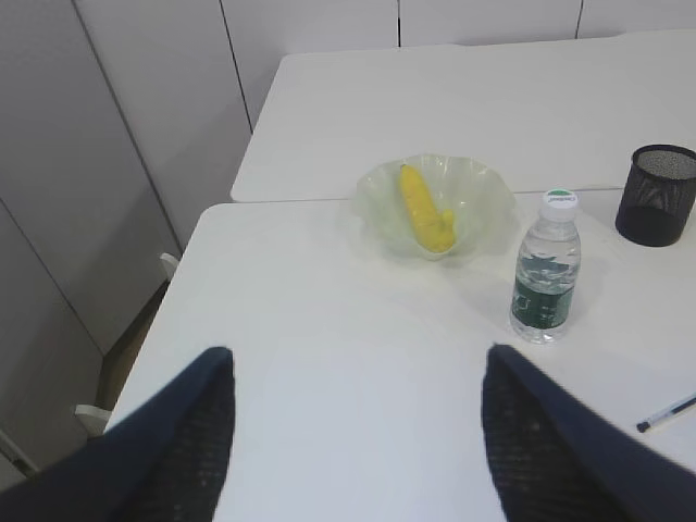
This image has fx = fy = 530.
Operator: How far is the surface at <655, 342> from me, looking through this camera (centimeters)?
Robot: 58
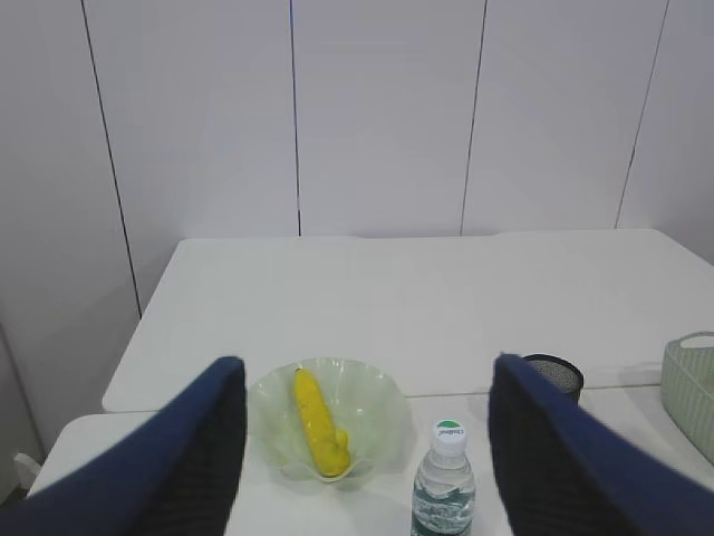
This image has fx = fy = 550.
Operator: How far is the surface at <547, 185> from me, looking through this camera (centimeters)?
Robot: 135
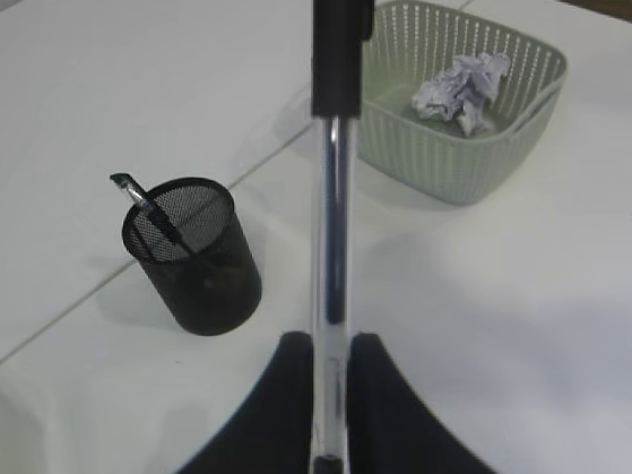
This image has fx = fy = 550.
Operator: How far is the surface at <328, 105> from me, looking through this camera (centimeters)?
Robot: 10
